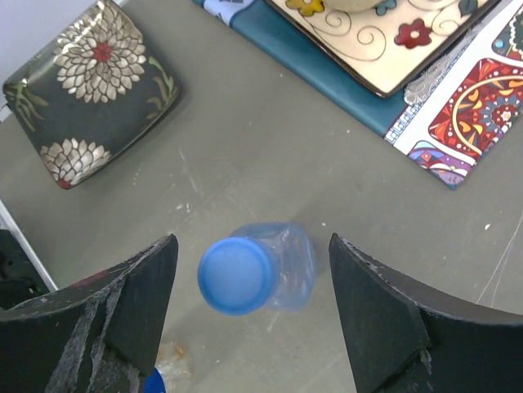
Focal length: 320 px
Measured across, the blue cap at (237, 270) comes to thirty-three millimetres.
